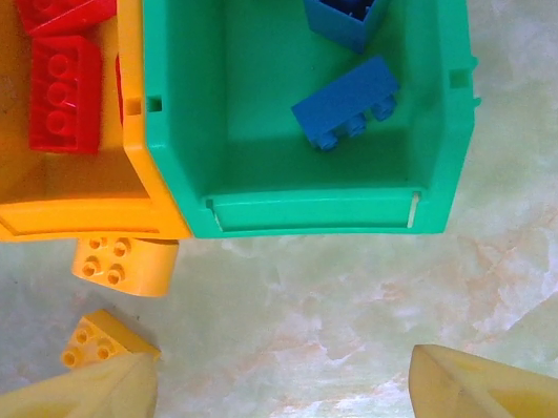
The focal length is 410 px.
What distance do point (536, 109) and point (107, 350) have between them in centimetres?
26.3

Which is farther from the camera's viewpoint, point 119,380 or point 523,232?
point 523,232

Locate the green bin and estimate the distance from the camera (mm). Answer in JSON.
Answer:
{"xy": [313, 213], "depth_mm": 189}

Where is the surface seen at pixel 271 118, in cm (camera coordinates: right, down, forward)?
(-0.4, -5.1, 22.8)

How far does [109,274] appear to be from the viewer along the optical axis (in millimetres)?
229

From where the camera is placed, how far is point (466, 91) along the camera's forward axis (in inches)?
5.50

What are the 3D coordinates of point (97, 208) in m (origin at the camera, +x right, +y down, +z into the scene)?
(-0.092, 0.000, 0.204)

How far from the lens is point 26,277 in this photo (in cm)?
26.4

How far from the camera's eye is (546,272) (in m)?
0.206

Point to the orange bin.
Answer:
(50, 191)

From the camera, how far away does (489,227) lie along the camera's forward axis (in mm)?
211

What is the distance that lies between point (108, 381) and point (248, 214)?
123mm

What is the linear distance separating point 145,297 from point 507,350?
203 mm

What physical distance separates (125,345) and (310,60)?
0.192 m

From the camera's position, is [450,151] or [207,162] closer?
[450,151]

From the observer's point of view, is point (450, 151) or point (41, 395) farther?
point (450, 151)

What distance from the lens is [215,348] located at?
24.0cm

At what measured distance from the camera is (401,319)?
22.0 cm

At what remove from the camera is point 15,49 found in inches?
9.19
